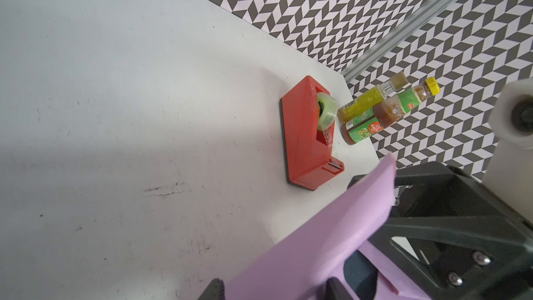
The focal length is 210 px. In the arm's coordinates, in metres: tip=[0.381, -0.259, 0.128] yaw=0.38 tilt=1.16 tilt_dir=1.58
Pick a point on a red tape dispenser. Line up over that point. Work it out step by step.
Red tape dispenser: pixel (307, 140)
Where the gripper would land: (264, 285)
Error right in the picture ≈ 0.129 m
Error up in the picture ≈ 0.177 m
Picture right, in the arm's axes = (cos(yaw), sin(yaw)) = (cos(0.38), sin(0.38)) = (0.929, 0.371)
Picture up, in the arm's axes = (-sin(yaw), cos(yaw)) = (-0.371, 0.929)
Move = error right × picture right + error up × picture up = 0.129 × (0.929, 0.371) + 0.177 × (-0.371, 0.929) = (0.054, 0.212) m
New position = tip + move = (0.381, -0.259) + (0.054, 0.212) = (0.435, -0.047) m
Length of the move = √(0.054² + 0.212²) = 0.219 m
Already lined up (within 0.02 m)? 0.219 ≥ 0.02, so no
